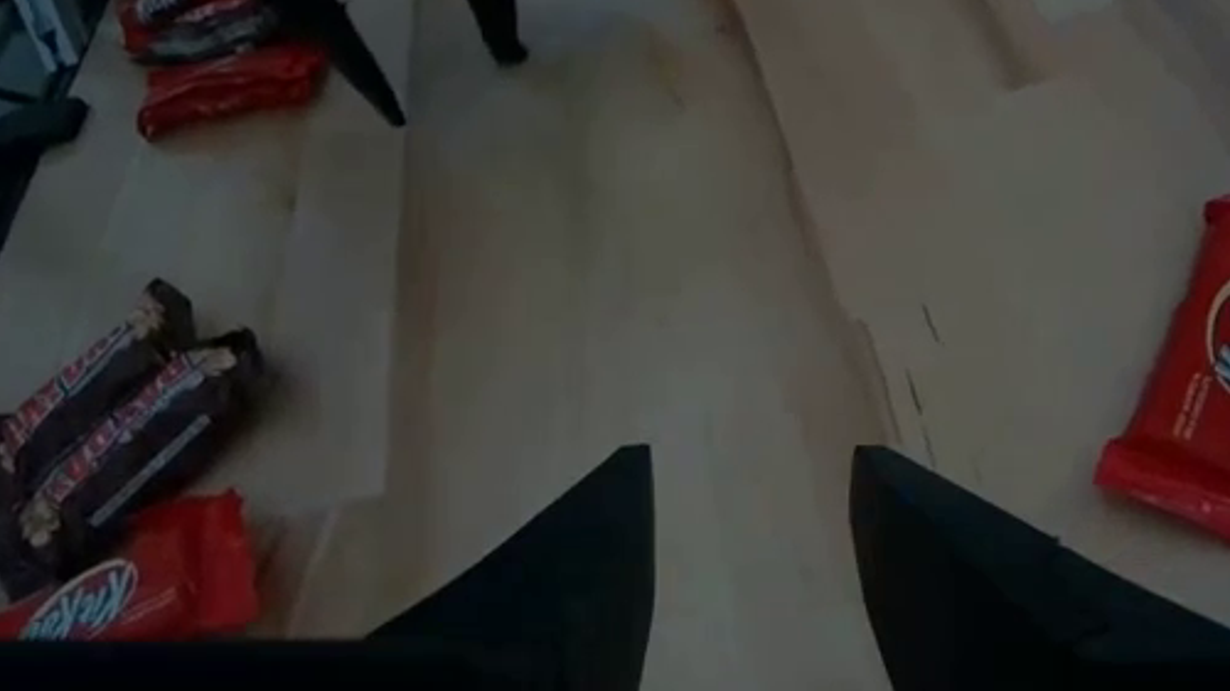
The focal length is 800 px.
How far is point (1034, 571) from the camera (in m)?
0.070
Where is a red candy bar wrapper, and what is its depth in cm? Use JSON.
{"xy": [1201, 458], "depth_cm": 16.9}
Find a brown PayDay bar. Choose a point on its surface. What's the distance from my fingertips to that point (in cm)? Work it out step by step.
Where the fingertips would meet: pixel (764, 479), depth: about 10.9 cm
Brown PayDay bar: pixel (156, 438), depth: about 23.9 cm
Forward = object depth - fingertip depth = 23.9 - 10.9 = 13.0 cm
Right of the fingertips: about -17.0 cm
Down from the fingertips: about 1.0 cm
Total distance = sqrt(forward^2 + right^2 + down^2) = sqrt(13.0^2 + (-17.0)^2 + 1.0^2) = 21.4 cm
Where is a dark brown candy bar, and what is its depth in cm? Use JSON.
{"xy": [15, 443], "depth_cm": 25.5}
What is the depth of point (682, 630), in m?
0.186
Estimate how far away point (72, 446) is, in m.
0.250
